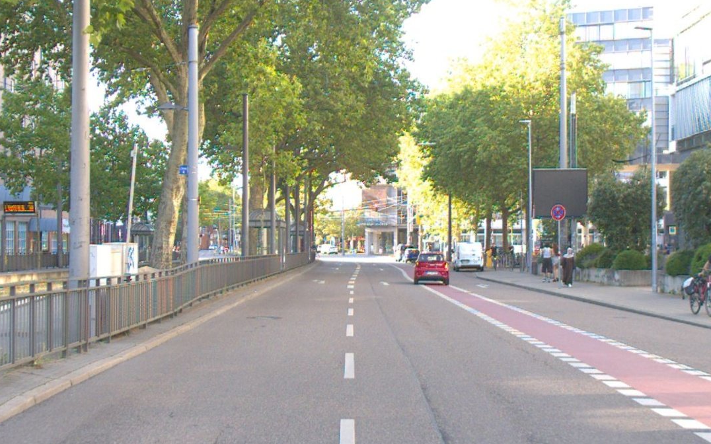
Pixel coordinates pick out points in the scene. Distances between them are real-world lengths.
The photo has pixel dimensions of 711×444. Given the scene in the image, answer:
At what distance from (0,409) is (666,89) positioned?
57553 mm

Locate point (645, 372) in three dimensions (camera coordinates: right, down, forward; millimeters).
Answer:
(3655, 1807, 13574)

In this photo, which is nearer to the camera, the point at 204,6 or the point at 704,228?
the point at 704,228

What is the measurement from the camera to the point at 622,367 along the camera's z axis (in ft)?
46.2

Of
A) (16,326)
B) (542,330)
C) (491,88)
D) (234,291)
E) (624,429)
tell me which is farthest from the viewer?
(491,88)

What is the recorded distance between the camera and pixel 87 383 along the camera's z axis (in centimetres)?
1143

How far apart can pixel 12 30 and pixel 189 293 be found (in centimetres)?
1662

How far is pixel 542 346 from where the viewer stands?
16939mm

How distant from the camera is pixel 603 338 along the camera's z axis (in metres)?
18.7

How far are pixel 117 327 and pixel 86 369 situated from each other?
4.34 metres

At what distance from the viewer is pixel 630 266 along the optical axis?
42.7 m

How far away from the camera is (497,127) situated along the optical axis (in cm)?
8033

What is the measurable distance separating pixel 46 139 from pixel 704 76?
35.1m

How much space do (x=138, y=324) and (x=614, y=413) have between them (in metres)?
10.0

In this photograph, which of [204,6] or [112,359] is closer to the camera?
[112,359]

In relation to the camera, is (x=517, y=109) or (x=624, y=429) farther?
(x=517, y=109)

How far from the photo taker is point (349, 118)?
184 ft

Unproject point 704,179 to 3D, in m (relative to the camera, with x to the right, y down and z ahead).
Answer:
(10.73, -1.25, 33.27)

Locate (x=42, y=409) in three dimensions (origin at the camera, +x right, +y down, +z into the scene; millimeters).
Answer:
(-2894, 1649, 9753)

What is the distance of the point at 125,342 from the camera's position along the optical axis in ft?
52.0

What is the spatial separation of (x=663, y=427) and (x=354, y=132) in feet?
171

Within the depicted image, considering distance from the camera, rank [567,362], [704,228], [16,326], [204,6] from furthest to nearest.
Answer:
[204,6] > [704,228] > [567,362] > [16,326]

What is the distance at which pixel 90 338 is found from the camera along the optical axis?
14573 mm
